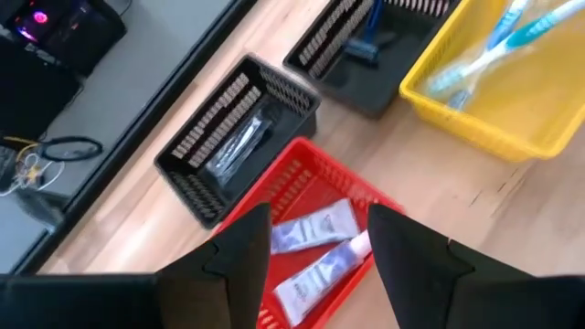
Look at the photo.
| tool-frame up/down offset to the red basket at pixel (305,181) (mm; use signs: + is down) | 57 |
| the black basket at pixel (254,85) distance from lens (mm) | 340 |
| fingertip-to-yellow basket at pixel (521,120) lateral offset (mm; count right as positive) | 182 |
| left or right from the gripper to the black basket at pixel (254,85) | left |
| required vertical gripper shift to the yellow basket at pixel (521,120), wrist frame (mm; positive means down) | -8 |
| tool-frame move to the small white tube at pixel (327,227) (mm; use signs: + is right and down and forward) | [19, 86, 137] |
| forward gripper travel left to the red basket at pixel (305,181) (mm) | 174 |
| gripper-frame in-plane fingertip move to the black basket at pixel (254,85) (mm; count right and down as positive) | [-58, -28] |
